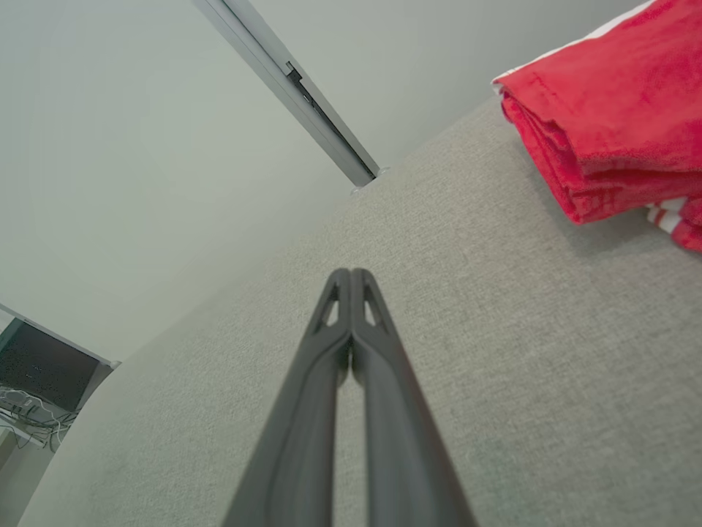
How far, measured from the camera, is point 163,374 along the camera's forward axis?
439 millimetres

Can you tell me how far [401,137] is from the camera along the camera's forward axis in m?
0.673

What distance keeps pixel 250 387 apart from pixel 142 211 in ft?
2.126

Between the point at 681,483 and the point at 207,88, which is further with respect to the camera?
the point at 207,88

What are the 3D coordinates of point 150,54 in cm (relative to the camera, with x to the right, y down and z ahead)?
(-33.5, -34.9, 58.2)

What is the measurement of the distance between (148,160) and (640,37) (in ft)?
2.525

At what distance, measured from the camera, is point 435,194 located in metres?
0.304

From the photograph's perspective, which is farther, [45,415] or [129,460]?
[45,415]

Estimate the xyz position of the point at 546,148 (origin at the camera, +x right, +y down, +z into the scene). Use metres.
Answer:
(0.094, -0.056, 0.169)

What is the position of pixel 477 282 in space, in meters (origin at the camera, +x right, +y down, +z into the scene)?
(0.076, 0.011, 0.213)

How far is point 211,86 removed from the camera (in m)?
0.616

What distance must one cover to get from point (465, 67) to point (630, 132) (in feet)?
1.768

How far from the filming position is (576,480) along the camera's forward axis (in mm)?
132

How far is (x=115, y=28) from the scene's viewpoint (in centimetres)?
55.7

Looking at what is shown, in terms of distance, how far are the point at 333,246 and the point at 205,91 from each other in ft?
1.484

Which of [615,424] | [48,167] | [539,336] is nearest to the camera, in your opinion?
[615,424]

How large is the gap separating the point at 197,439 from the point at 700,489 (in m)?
0.316

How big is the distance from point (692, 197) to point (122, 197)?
34.86 inches

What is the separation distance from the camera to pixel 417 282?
244 millimetres

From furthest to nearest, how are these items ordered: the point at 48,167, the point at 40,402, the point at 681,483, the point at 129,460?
the point at 40,402 → the point at 48,167 → the point at 129,460 → the point at 681,483

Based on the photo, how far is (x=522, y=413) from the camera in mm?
157

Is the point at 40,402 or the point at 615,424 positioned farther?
the point at 40,402

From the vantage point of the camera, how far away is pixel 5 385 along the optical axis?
1727 millimetres
